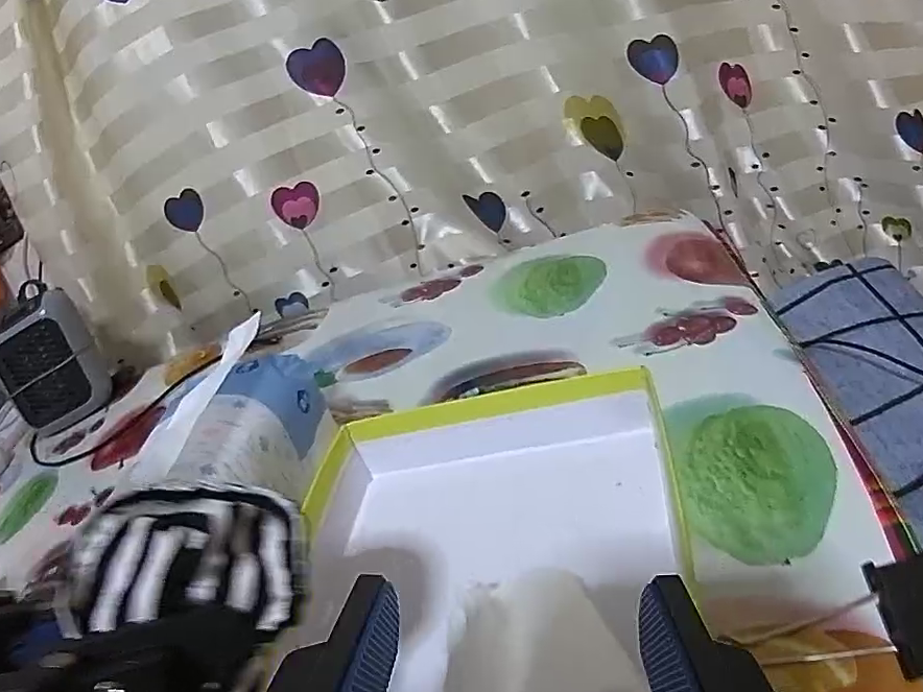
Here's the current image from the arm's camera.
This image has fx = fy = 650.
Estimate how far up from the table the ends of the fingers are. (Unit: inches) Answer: 3.3
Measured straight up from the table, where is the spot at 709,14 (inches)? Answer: 6.0
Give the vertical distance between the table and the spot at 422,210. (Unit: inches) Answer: 0.7
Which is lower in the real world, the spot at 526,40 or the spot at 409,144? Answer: spot at 409,144
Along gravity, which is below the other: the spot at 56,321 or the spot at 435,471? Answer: spot at 435,471
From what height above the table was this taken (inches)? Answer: 7.4
